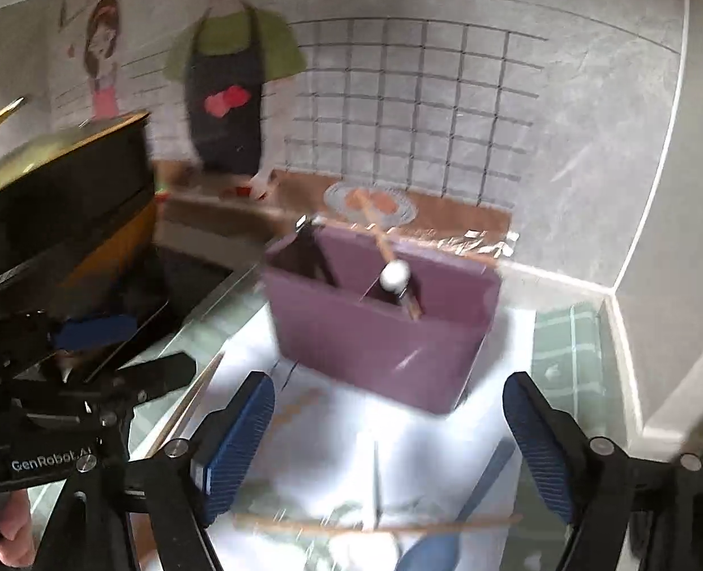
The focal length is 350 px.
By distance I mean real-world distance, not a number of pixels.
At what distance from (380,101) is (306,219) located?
0.151m

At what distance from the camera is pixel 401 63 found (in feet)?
0.984

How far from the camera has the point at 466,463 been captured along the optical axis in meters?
0.240

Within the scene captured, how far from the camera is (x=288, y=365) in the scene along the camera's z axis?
12.72 inches

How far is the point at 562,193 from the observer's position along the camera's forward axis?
0.301 meters

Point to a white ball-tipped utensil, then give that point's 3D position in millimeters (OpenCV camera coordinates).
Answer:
(395, 275), at (35, -8, 276)

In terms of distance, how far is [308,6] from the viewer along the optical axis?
0.968 feet

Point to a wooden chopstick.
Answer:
[374,226]

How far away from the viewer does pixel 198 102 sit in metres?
0.429

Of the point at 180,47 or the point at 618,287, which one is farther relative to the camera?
the point at 180,47

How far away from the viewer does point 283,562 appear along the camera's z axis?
17.9 centimetres

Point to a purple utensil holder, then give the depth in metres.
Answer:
(380, 345), 0.261 metres

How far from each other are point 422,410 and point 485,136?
0.271 metres

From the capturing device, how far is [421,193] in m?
0.373

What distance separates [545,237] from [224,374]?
362 millimetres

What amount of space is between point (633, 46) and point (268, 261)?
15.59 inches

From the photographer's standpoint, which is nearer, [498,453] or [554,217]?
[498,453]

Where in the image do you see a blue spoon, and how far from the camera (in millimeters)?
[431,554], 181 millimeters

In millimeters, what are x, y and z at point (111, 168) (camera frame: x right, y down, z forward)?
(-196, -91, 219)

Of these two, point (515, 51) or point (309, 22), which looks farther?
point (309, 22)

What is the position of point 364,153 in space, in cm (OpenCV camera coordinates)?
(1.2, -15.0, 37.6)
